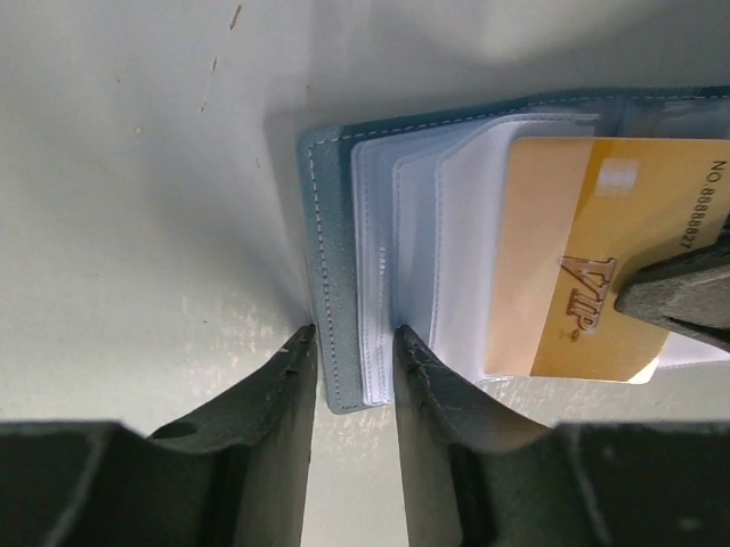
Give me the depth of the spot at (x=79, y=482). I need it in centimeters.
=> About 3.2 centimeters
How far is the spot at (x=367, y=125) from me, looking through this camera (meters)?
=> About 0.118 meters
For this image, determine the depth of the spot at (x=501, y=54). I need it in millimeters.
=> About 116 millimeters
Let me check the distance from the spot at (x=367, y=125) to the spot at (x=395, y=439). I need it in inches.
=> About 5.0 inches
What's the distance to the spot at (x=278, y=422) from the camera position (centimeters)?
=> About 8.2 centimeters
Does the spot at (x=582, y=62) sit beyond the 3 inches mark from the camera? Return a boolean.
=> True
